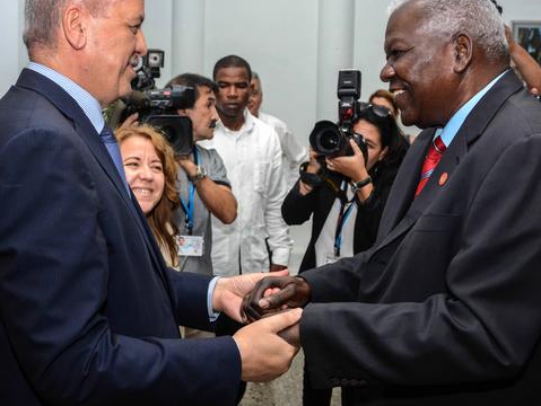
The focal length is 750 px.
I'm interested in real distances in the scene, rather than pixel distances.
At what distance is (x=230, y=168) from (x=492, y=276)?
9.70 ft

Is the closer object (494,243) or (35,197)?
(35,197)

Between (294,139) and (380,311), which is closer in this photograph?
(380,311)

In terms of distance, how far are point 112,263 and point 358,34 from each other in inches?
209

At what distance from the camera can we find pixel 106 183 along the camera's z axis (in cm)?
130

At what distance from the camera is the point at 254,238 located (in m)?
4.27

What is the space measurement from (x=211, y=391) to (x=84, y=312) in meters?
0.28

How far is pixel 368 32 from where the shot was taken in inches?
247

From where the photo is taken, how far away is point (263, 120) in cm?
544

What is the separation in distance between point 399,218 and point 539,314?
488mm

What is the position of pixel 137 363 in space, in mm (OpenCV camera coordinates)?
(-221, 267, 1260)

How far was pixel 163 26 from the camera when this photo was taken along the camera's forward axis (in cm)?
660

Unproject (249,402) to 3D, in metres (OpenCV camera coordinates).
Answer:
(-0.12, 1.08, 4.10)

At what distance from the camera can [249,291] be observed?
2.03m

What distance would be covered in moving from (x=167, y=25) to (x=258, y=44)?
85cm

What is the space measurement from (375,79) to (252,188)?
2.45 meters

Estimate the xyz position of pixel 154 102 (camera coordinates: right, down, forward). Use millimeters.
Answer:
(-492, -428, 3175)

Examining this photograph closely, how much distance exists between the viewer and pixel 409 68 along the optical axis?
68.5 inches

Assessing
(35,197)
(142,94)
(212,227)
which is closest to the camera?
(35,197)

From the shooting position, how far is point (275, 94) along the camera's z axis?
21.1 ft

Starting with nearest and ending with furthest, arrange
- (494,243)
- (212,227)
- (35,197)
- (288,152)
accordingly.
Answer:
(35,197) → (494,243) → (212,227) → (288,152)

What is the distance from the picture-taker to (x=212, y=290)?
193 cm

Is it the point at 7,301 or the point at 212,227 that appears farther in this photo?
the point at 212,227
